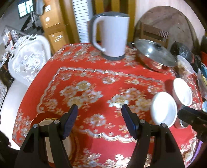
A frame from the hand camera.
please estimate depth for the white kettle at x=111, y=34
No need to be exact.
I'd say 302 millimeters.
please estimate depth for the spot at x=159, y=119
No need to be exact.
I'd say 210 millimeters.
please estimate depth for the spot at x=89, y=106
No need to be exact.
I'd say 274 millimeters.
